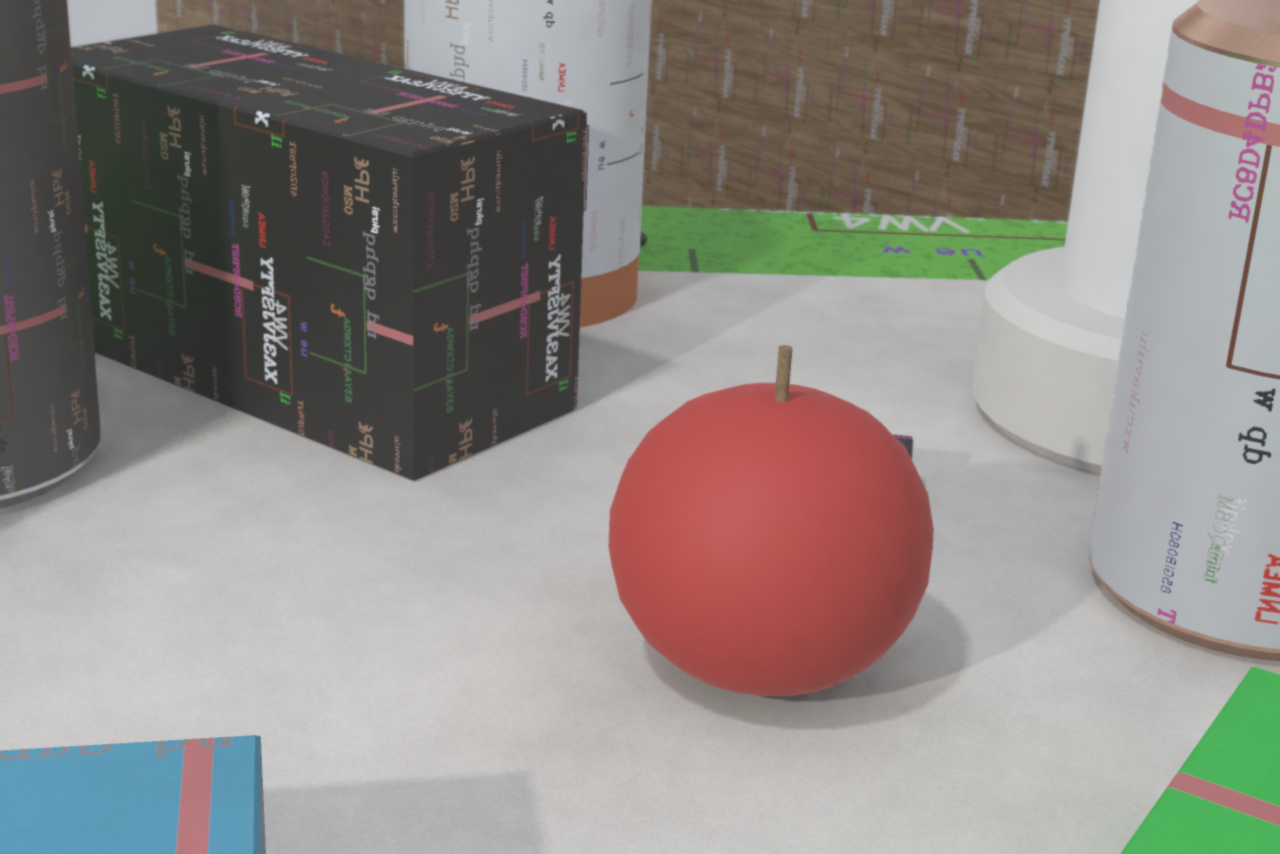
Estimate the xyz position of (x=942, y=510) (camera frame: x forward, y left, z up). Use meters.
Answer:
(0.422, -0.070, -0.019)

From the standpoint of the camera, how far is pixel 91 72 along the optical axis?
452mm

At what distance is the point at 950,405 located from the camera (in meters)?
0.481

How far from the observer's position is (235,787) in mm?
250

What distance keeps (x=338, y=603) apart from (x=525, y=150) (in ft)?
0.385

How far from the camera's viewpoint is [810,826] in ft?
1.005

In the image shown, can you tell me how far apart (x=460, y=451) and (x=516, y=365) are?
26 mm

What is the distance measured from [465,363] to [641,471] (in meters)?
0.106

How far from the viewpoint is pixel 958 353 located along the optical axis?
0.517 metres

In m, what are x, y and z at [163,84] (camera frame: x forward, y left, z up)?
(0.439, 0.114, 0.082)

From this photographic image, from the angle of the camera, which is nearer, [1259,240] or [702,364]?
[1259,240]

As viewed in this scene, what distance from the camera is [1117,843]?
0.306 m

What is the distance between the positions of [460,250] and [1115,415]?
14.8 cm

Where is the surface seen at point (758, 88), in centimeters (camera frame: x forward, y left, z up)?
(354.5, -23.0, 65.6)

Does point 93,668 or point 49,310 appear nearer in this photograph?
point 93,668

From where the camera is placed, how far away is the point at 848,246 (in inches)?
23.87

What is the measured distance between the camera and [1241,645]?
360 millimetres

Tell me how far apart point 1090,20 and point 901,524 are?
2824mm

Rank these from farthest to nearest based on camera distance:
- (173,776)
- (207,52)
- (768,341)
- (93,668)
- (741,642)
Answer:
(768,341) → (207,52) → (93,668) → (741,642) → (173,776)

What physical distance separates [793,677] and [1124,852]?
0.270 ft

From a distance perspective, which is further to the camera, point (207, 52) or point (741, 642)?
point (207, 52)

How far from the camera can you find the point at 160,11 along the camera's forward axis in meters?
5.128

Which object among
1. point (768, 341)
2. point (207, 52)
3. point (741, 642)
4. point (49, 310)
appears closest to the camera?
point (741, 642)
